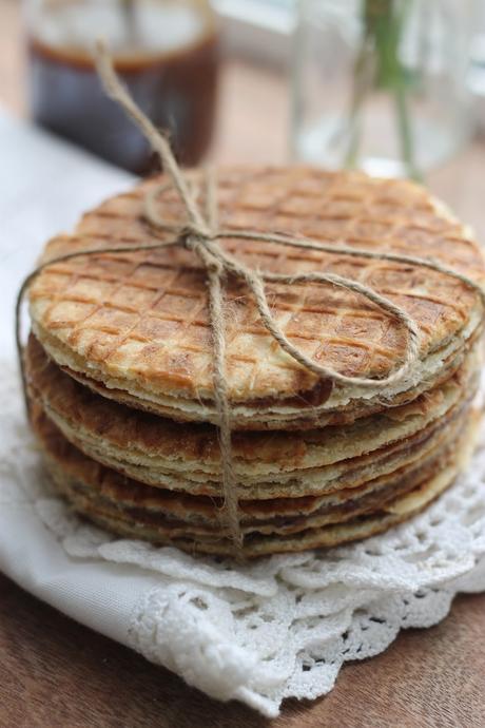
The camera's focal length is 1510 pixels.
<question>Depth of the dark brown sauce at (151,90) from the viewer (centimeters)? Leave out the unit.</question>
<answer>53.9</answer>
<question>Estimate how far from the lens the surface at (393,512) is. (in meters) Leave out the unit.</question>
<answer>0.398</answer>
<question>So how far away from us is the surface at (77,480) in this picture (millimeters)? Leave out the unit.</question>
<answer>404</answer>
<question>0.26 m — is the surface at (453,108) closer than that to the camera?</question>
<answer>Nope.</answer>
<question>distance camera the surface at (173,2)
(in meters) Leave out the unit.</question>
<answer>0.556</answer>
